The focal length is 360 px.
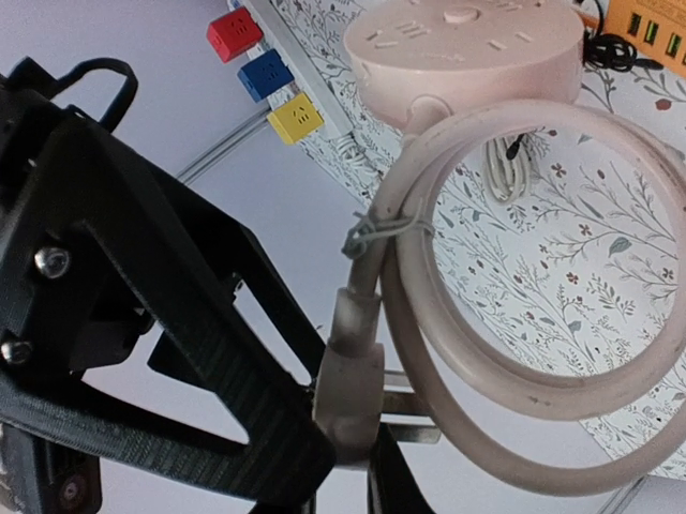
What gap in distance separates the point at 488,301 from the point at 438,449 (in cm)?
27.6

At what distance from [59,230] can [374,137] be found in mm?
495

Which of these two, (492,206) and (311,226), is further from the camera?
(311,226)

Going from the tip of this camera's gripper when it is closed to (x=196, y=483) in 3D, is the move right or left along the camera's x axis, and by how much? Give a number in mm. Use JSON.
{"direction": "left", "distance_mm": 27}

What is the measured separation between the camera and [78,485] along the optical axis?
0.302ft

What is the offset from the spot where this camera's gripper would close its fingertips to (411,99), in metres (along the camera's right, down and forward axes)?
(0.023, -0.103, 0.019)

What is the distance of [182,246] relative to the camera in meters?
0.060

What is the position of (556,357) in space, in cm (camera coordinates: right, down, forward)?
(32.7, 16.0, 47.0)

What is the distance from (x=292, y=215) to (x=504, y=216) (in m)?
0.510

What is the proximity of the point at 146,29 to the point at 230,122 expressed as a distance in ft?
1.153

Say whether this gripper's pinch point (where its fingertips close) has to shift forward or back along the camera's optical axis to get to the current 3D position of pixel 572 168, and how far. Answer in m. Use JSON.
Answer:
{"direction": "forward", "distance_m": 0.155}

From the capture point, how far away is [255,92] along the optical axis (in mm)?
498

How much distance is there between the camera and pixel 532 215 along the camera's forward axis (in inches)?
13.11

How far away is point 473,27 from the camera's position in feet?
0.370

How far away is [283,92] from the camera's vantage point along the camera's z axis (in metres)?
0.691

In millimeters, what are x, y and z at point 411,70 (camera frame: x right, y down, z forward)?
(23, -58, 106)

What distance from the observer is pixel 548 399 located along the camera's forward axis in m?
0.079

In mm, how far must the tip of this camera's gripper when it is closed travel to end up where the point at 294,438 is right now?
41

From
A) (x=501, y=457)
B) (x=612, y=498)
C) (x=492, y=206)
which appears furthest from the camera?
(x=612, y=498)

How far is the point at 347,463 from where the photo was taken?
0.255 ft

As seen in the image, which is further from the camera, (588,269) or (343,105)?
(343,105)

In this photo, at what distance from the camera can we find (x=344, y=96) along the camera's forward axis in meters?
0.492

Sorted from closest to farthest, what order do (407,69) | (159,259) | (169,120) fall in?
(159,259), (407,69), (169,120)

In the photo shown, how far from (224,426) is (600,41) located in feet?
2.497

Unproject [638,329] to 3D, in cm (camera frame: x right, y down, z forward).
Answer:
(30.0, 7.9, 27.8)

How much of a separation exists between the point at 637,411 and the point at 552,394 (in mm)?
470

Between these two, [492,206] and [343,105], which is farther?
[343,105]
